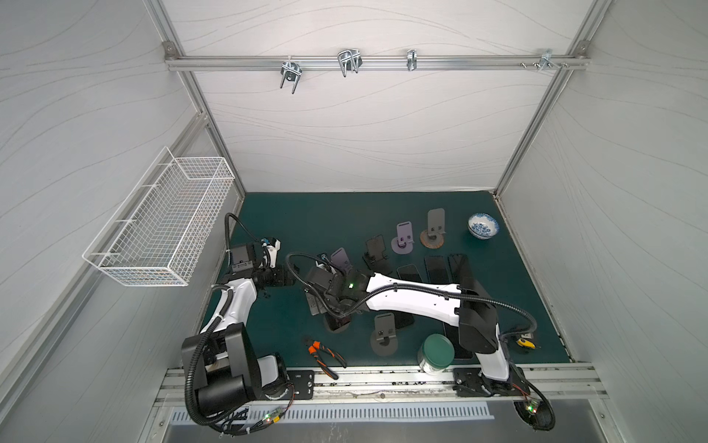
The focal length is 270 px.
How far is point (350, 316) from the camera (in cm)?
53.7
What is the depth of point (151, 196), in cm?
69.0
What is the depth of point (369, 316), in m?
0.548
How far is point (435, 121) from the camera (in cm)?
101.2
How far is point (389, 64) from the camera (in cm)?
81.4
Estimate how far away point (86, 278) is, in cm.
53.0
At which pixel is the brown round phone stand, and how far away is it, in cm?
(433, 237), 107.3 cm
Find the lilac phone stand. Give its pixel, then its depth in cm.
(402, 244), 102.3 cm
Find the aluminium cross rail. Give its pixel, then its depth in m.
(172, 62), 0.787 m
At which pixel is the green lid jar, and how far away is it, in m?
(437, 352), 0.713 m
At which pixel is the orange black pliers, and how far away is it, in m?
(314, 346), 0.809 m
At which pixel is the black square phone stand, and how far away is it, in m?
(370, 247), 0.937 m
